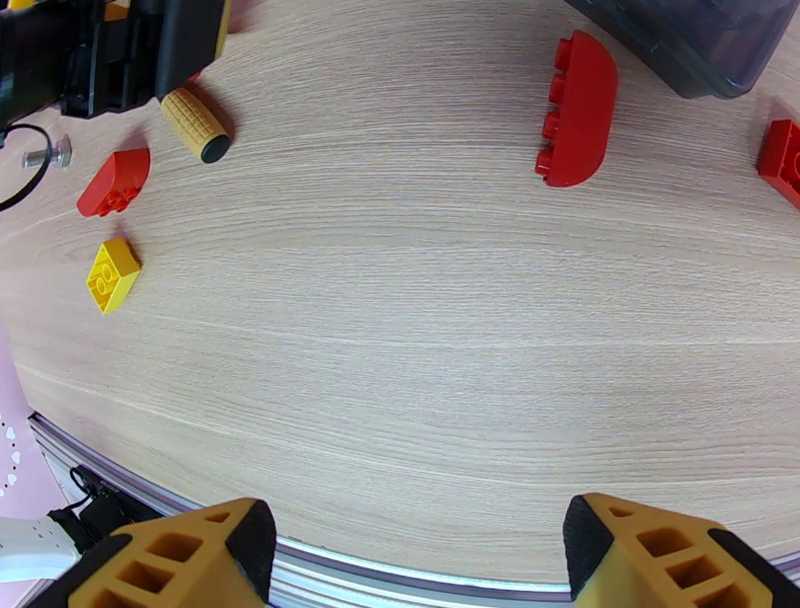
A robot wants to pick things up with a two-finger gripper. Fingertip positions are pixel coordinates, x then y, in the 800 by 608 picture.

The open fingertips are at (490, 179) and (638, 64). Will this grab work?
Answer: No

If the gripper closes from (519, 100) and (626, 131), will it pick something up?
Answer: Yes

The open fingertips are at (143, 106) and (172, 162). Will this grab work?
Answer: No

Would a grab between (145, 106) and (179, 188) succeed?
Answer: No

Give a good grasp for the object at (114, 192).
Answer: [[110, 147], [140, 229]]

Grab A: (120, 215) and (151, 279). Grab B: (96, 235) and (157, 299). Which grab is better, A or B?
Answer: B

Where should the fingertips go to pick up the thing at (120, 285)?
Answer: [[98, 241], [137, 322]]

